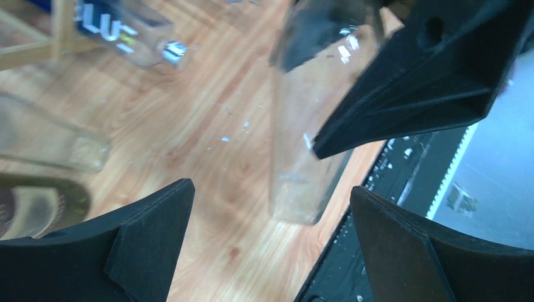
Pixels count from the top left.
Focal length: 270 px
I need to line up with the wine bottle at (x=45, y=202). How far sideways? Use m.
left 0.24 metres
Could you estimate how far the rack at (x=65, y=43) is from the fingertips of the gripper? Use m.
0.34 metres
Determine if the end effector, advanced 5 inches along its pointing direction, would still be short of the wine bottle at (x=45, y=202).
no
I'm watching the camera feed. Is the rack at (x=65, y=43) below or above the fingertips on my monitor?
above
